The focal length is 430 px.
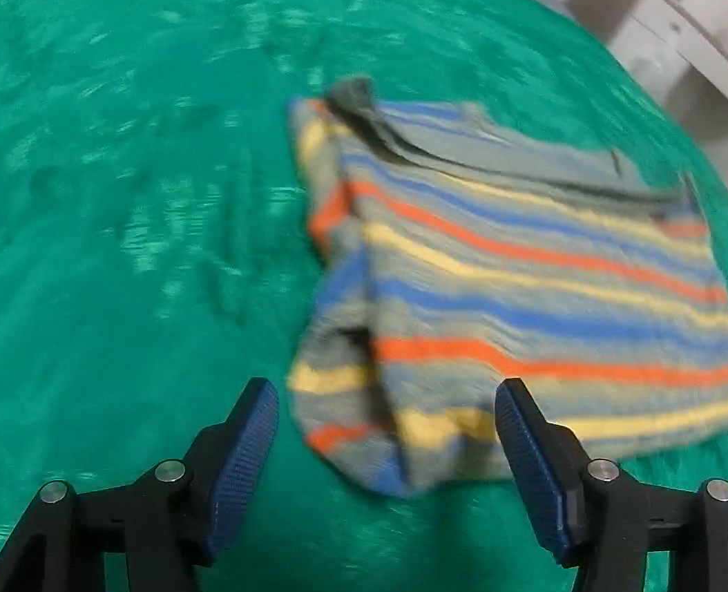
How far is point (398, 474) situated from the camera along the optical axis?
130mm

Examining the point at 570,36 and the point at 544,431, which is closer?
the point at 544,431

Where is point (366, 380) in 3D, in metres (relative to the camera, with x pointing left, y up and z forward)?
(-0.001, -0.030, 0.147)

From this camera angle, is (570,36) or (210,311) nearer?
(210,311)

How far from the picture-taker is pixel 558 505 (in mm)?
68

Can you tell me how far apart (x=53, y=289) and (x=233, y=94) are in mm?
151

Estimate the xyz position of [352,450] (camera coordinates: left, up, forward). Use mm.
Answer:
(4, -50, 133)

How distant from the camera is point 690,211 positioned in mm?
337

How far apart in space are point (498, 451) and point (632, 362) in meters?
0.114

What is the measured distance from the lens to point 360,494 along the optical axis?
132mm

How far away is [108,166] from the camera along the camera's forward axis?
166 millimetres

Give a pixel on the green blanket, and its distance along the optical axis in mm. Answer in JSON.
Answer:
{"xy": [44, 161], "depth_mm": 154}

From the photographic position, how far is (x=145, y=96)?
19.7 cm

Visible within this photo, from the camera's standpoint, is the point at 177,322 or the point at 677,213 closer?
the point at 177,322

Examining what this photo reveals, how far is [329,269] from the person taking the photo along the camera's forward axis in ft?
0.562

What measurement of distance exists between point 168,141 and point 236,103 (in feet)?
0.167

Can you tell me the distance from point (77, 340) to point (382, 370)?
109mm

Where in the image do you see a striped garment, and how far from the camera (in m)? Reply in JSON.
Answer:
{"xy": [528, 300], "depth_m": 0.194}

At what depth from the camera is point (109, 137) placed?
0.574 ft
